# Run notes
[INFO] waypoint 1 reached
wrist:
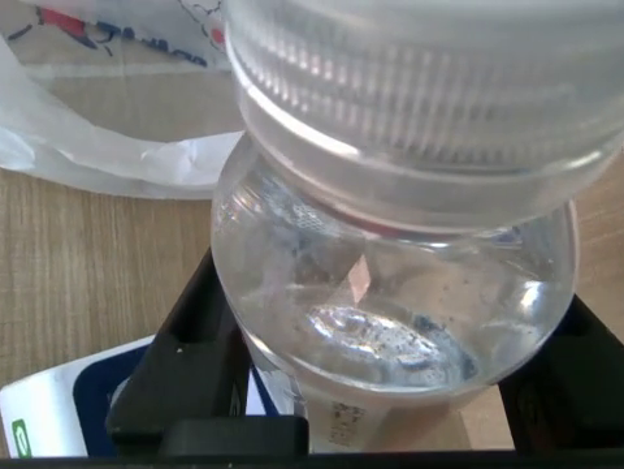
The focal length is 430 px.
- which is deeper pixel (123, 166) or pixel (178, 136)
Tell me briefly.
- In this photo, of pixel (123, 166) and pixel (178, 136), the more distant one is pixel (178, 136).
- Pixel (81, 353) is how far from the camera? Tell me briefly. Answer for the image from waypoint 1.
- Pixel (81, 353) appears at a camera distance of 22.8 centimeters.
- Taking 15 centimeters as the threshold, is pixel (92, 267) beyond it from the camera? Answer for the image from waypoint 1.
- Yes
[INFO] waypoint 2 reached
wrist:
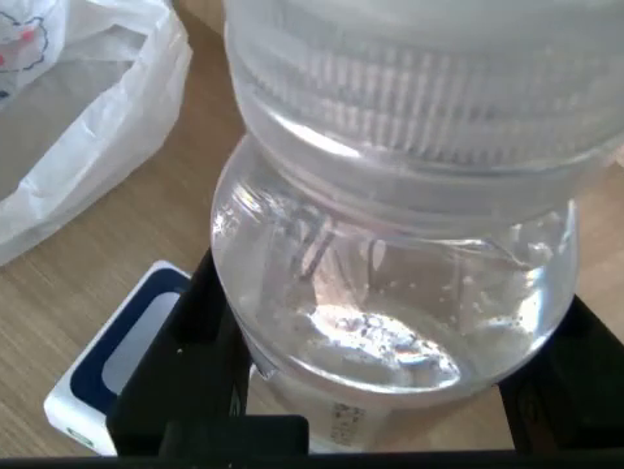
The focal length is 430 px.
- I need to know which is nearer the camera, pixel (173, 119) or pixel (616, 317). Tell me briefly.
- Looking at pixel (173, 119) and pixel (616, 317), what sits nearer the lens is pixel (173, 119).
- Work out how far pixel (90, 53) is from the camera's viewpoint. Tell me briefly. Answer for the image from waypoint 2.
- Pixel (90, 53) sits 40.5 centimeters from the camera.
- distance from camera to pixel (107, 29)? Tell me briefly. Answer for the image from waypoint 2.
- Along the camera's viewing axis, pixel (107, 29) is 39.9 centimeters out.
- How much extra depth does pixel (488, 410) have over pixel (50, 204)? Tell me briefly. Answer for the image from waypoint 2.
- The distance from the camera to pixel (488, 410) exceeds that to pixel (50, 204) by 9.0 centimeters.
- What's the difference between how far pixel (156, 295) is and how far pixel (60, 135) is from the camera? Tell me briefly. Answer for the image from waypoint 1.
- Pixel (156, 295) is more remote from the camera than pixel (60, 135) by 8.2 centimeters.
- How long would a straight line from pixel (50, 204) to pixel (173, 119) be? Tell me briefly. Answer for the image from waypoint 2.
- The 3D distance between pixel (50, 204) and pixel (173, 119) comes to 13.6 centimeters.
